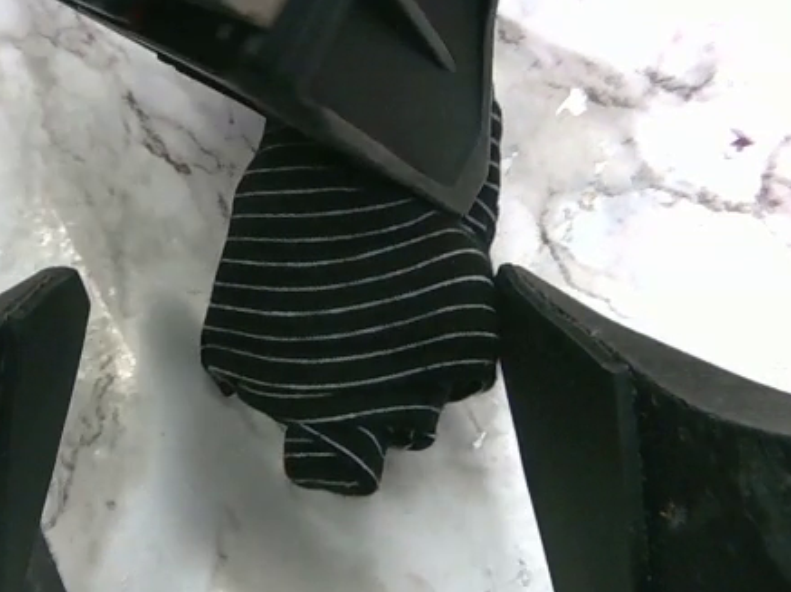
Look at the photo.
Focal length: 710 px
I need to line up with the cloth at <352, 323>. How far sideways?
Right: 0.5 inches

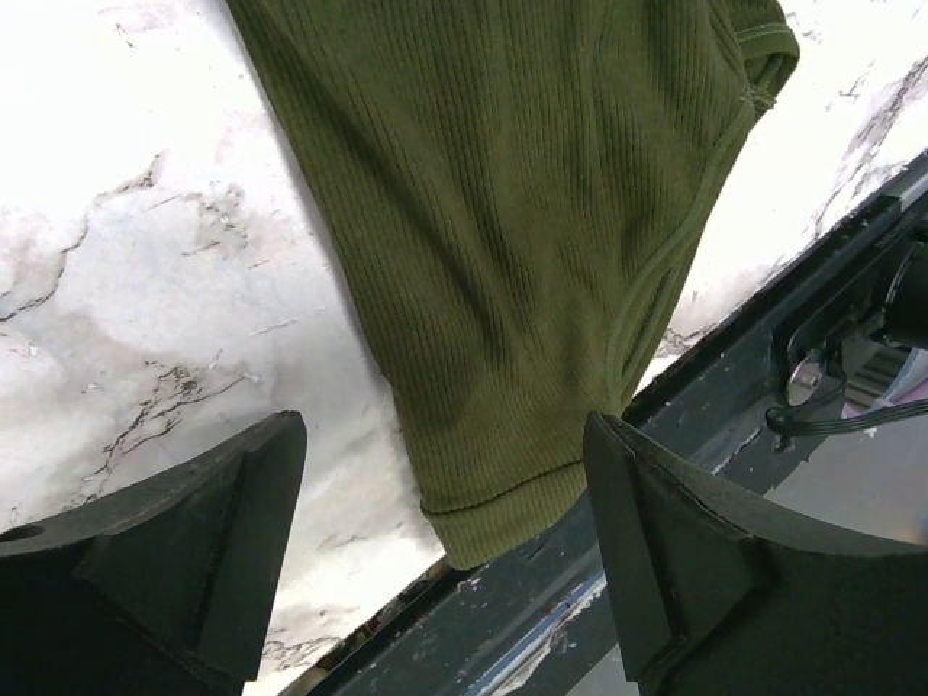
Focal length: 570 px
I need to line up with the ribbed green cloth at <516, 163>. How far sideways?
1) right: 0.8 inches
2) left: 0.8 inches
1

